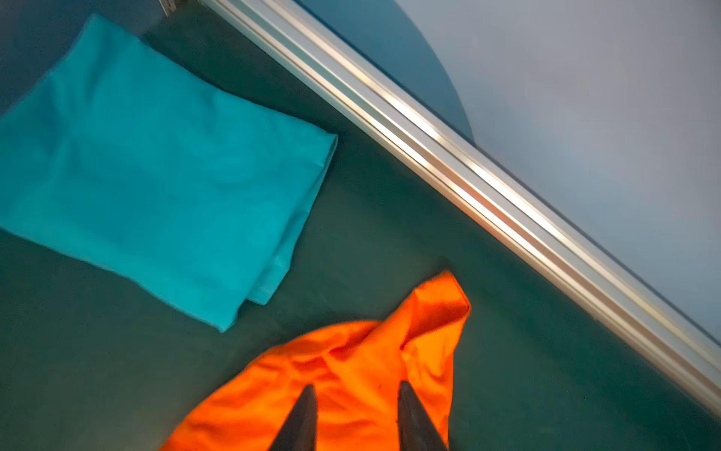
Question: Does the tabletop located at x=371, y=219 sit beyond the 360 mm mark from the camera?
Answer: No.

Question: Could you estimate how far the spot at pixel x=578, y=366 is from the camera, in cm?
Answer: 27.1 cm.

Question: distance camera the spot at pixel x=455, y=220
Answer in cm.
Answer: 28.0 cm.

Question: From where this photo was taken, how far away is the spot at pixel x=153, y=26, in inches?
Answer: 10.2 in.

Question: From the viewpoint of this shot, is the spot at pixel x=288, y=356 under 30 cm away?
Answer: Yes.

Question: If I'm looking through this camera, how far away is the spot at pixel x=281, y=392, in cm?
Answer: 21.7 cm.

